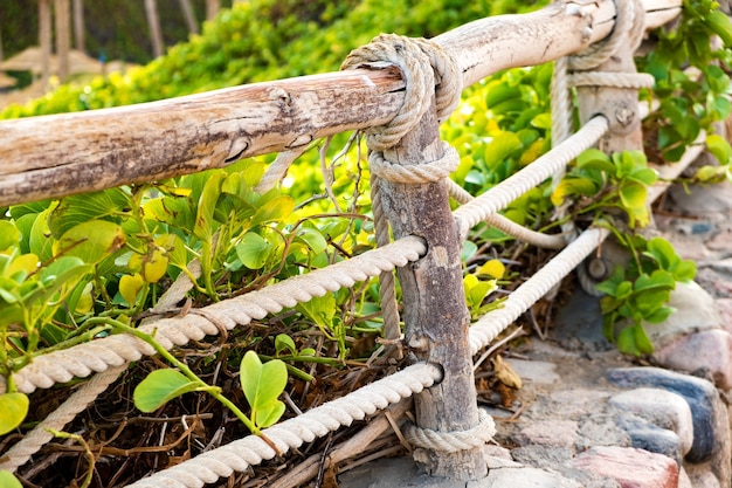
What's the actual width across the stone at pixel <658, 411>?
=> 0.2m
Before I do anything, I need to know how wide the wooden pole at pixel <436, 303> is.
=> 0.1m
Is it the stone at pixel <658, 411> or the wooden pole at pixel <436, 303> that's closer to the camera?
(1) the wooden pole (2) the stone
=> (1) the wooden pole
Is the knotted rope at pixel <418, 100> or is the white rope at pixel <529, 176> the farther one from the camera?
(1) the white rope (2) the knotted rope
=> (1) the white rope
Estimate the actual length of the wooden pole at pixel <436, 303>.
(1) 0.5m (2) 0.7m
=> (2) 0.7m
Does a 0.09m opening suffice to grasp the knotted rope at pixel <418, 100> across its width?
(1) No (2) Yes
=> (1) No
